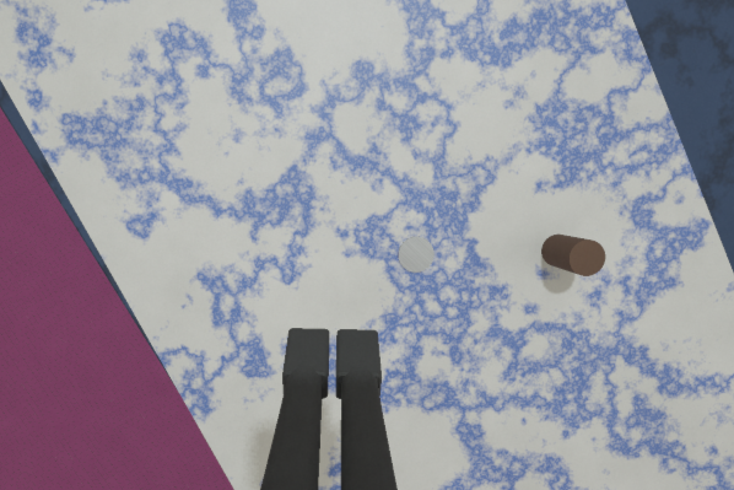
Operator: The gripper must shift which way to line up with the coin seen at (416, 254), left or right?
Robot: right
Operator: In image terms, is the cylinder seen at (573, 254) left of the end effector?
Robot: no
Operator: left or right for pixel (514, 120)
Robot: right
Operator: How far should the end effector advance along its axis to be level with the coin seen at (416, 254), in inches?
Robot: 7.3 in
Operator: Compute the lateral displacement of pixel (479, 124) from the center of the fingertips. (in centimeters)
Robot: right 9.1 cm
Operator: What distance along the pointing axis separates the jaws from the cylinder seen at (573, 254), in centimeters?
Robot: 15.7 cm
